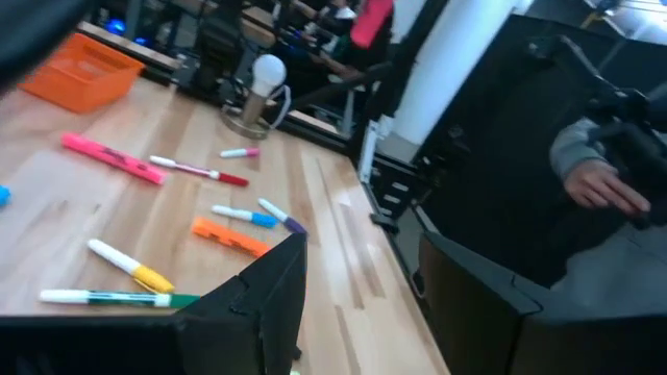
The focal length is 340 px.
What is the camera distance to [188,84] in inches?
26.53

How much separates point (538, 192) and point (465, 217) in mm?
568

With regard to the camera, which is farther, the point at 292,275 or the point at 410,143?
the point at 410,143

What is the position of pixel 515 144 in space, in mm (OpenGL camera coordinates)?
(1246, 324, -2327)

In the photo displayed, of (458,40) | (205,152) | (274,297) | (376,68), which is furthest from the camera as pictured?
(458,40)

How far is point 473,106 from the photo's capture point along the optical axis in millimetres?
2824

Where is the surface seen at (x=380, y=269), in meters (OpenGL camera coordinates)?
(0.069, -0.118, -0.511)

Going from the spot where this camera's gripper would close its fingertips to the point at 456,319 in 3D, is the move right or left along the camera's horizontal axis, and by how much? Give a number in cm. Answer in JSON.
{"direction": "right", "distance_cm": 2.0}

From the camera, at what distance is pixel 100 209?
1.151ft

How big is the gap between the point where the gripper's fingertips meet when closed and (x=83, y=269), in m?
0.296

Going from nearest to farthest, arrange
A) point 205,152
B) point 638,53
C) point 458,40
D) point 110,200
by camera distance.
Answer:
point 110,200
point 205,152
point 638,53
point 458,40

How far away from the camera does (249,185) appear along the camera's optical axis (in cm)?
52.5

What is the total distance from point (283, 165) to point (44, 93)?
35.8 cm

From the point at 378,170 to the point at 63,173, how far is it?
2.133ft

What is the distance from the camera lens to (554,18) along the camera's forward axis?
8.363 feet

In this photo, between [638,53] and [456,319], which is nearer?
[456,319]

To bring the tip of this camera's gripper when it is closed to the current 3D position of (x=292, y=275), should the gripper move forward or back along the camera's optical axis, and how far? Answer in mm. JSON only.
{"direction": "back", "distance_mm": 28}

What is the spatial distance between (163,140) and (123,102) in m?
0.110

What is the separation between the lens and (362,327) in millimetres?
392

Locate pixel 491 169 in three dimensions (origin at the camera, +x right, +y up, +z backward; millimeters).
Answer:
(1138, 159, -2459)

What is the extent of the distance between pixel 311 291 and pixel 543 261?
2078 mm

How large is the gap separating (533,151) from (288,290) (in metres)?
2.515

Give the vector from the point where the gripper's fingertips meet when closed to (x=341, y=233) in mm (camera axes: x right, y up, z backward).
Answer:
(-1, -49, -428)

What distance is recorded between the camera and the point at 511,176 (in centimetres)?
230.9

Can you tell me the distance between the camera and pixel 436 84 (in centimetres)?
348.5

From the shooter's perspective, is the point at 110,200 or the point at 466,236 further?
the point at 466,236

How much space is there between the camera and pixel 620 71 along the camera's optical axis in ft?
6.217
